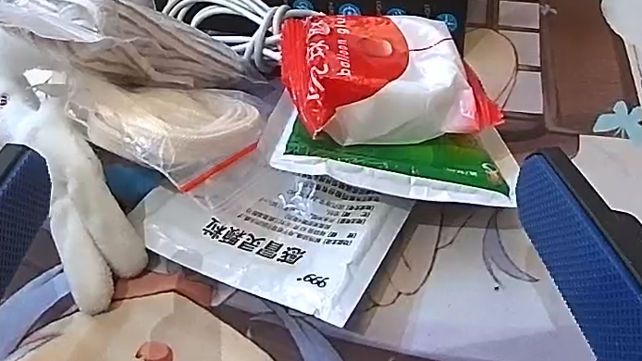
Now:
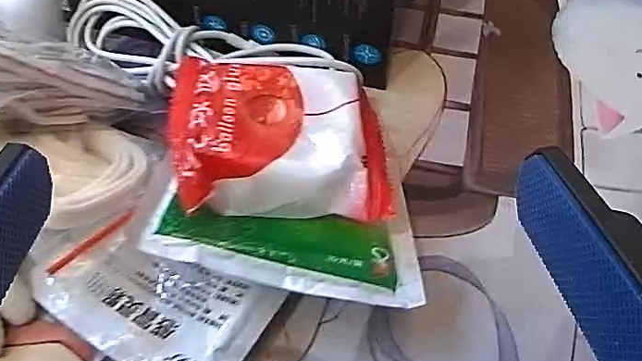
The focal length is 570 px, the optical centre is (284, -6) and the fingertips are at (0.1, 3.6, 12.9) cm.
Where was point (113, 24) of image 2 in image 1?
[205, 12]
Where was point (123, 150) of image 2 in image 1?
[231, 105]
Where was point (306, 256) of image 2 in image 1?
[427, 169]
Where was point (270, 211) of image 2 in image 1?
[387, 135]
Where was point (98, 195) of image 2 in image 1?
[221, 130]
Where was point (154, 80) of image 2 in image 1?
[252, 55]
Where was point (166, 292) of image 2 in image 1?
[287, 226]
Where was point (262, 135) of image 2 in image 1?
[376, 65]
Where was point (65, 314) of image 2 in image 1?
[182, 256]
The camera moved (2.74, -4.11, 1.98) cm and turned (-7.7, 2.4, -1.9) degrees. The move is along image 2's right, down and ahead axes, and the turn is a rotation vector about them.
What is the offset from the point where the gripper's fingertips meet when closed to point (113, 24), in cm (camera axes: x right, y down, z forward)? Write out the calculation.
In image 1: (205, 12)
Lens distortion: small
Without the rotation = (205, 12) rotated by (7.7, -2.4, 1.9) degrees = (181, -68)
Shift in y = -68 - 24 = -92 px
Pixels from centre = -68 - (-6) = -62 px
Depth = (focal length · move down - pixels from centre · move ahead) / shift = (570 · (-4.11) - (-62) · 1.98) / (-92) = (-2342.7 - (-122.76)) / (-92) = -2219.94 / (-92) = 24.1 cm
Right of the camera ≈ -7.5 cm
Down from the camera ≈ 1.3 cm
Offset = (right, down, depth) - fingertips = (-7.5, 1.3, 24.1) - (0.1, 3.6, 12.9) = (-7.6, -2.3, 11.2) cm
If I closed now, would that point be between the fingertips? no
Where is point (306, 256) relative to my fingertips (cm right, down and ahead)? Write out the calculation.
In image 1: (427, 169)
Lens distortion: noticeable, but triangulation still works here
Without the rotation = (427, 169) rotated by (7.7, -2.4, 1.9) degrees = (393, 91)
Shift in y = 91 - 256 = -165 px
Pixels from centre = 91 - (-6) = 97 px
Depth = (focal length · move down - pixels from centre · move ahead) / shift = (570 · (-4.11) - 97 · 1.98) / (-165) = (-2342.7 - 192.06) / (-165) = -2534.76 / (-165) = 15.4 cm
Right of the camera ≈ 0.6 cm
Down from the camera ≈ 7.6 cm
Offset = (right, down, depth) - fingertips = (0.6, 7.6, 15.4) - (0.1, 3.6, 12.9) = (0.5, 4.0, 2.5) cm
If I closed now, would that point be between the fingertips? no
